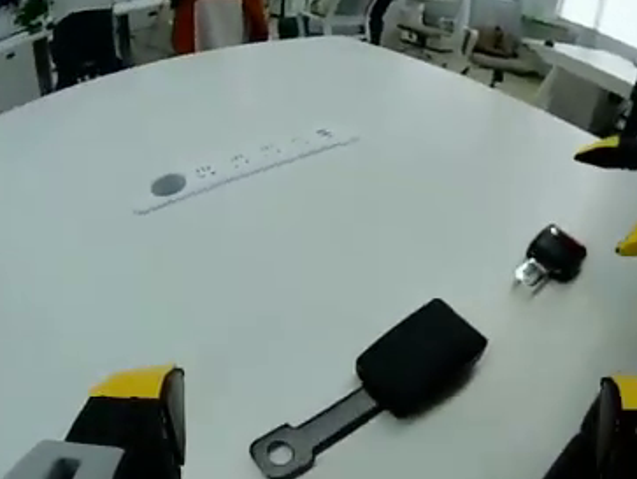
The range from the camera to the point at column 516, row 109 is 66 centimetres.
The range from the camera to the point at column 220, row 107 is 58 centimetres.
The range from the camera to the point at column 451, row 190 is 41 centimetres.
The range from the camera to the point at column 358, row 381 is 23 centimetres.
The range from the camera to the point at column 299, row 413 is 21 centimetres.
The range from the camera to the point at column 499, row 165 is 46 centimetres.
